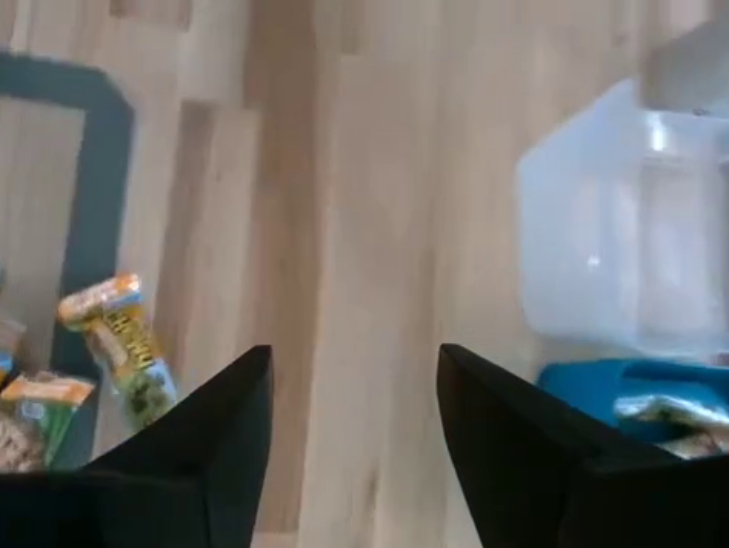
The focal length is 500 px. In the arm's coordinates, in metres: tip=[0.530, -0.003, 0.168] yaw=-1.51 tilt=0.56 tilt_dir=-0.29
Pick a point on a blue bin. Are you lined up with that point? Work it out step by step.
Blue bin: pixel (588, 384)
Spot straight below the gripper: (262, 359)
Offset right in the picture: about 0.172 m
Offset up in the picture: about -0.012 m
Picture right, in the arm's axes = (cos(yaw), sin(yaw)) = (cos(-1.51), sin(-1.51)) = (0.061, -0.998)
Picture up, in the arm's axes = (-sin(yaw), cos(yaw)) = (0.998, 0.061)
Move = offset right * picture right + offset up * picture up = 0.172 * (0.061, -0.998) + (-0.012) * (0.998, 0.061) = (-0.001, -0.172) m
Target = tip + move = (0.530, -0.003) + (-0.001, -0.172) = (0.529, -0.175) m
Length of the move = sqrt((-0.001)^2 + (-0.172)^2) = 0.172 m
Lined up (within 0.02 m)? 0.172 >= 0.02, so no
